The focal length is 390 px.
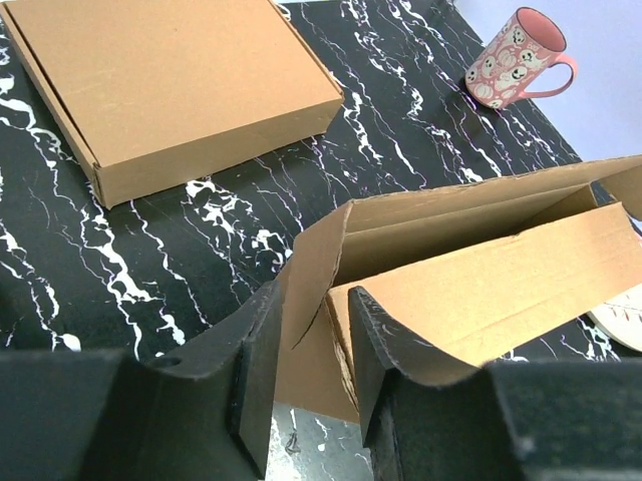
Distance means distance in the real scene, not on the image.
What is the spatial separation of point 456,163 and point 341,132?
0.564ft

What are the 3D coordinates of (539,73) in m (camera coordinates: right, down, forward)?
(0.316, -0.249, 0.564)

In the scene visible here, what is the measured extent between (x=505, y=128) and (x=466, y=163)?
0.441 ft

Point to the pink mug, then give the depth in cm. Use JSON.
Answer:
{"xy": [517, 58], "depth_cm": 54.5}

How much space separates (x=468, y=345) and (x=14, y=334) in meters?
0.31

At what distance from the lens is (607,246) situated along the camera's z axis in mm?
263

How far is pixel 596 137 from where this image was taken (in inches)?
26.59

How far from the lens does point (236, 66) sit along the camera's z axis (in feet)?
1.27

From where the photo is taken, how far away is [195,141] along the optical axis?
0.34 m

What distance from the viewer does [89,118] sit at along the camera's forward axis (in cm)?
30.9

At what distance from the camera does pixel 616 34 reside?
611mm

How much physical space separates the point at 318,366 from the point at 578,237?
19.2cm

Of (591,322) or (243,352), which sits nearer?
(243,352)

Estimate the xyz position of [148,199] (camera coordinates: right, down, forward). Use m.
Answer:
(-0.161, -0.041, 0.362)

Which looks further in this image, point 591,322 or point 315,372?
point 591,322

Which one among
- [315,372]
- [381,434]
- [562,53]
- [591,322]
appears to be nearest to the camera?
[381,434]

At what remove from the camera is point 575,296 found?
0.23 m

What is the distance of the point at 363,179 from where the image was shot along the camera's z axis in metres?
0.47
